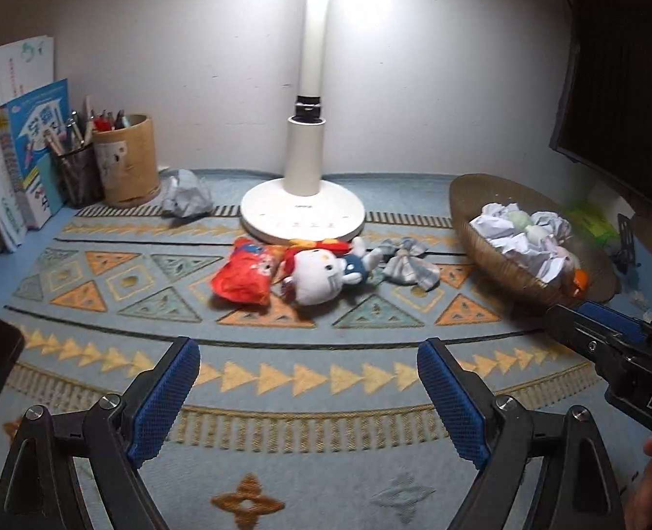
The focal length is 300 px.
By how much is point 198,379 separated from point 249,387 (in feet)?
0.130

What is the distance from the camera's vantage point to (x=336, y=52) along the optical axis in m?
0.329

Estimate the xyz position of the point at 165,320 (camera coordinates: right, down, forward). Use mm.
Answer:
(-139, 50, 230)

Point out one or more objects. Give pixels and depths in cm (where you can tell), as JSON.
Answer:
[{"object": "woven basket", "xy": [503, 268], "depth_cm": 24.7}, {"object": "crumpled paper ball", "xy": [186, 193], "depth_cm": 32.4}, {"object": "white desk lamp", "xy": [303, 210], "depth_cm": 35.7}, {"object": "striped fabric bow", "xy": [408, 261], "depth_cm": 30.8}, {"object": "dark monitor", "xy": [629, 78]}, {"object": "white plush cat", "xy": [323, 273], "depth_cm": 24.9}]

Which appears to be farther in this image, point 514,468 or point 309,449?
point 309,449

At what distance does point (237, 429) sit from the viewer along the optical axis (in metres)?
0.173

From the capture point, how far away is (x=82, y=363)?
0.583ft

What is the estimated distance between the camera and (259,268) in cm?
26.1

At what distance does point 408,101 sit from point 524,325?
337mm

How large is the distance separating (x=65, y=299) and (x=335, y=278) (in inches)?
11.02

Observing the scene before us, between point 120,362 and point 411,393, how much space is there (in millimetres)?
233

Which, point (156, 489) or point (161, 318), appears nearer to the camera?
point (156, 489)

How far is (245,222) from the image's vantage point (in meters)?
0.337

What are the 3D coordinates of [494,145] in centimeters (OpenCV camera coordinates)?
(29.2, -20.2, 42.4)

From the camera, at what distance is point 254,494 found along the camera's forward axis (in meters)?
0.140

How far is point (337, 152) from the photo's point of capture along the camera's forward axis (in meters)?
0.428

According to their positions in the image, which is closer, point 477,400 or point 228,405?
point 477,400

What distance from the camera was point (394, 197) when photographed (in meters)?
0.447
